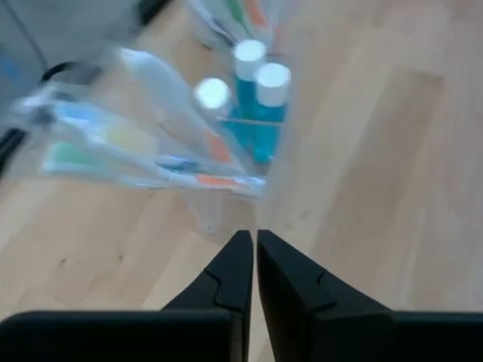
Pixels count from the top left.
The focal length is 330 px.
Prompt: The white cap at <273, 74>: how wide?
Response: Approximately 21 mm.

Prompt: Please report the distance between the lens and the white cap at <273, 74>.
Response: Approximately 217 mm.

